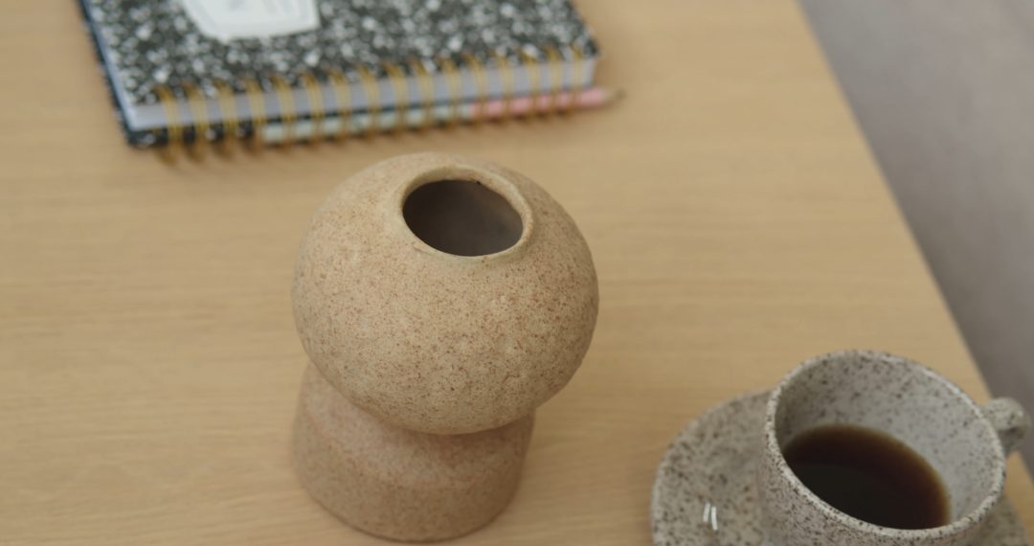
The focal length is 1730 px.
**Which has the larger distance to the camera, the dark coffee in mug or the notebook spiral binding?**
The notebook spiral binding is the farther one.

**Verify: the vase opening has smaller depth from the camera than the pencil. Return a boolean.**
True

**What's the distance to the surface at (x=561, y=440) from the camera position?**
About 675 mm from the camera.

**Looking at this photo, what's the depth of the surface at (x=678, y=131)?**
Roughly 809 mm from the viewpoint.

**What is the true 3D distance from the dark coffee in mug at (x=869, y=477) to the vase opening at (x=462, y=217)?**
173 mm

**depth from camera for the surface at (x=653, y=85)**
Looks like 829 mm.

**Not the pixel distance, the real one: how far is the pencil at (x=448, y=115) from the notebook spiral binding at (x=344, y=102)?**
Close to 49 mm.

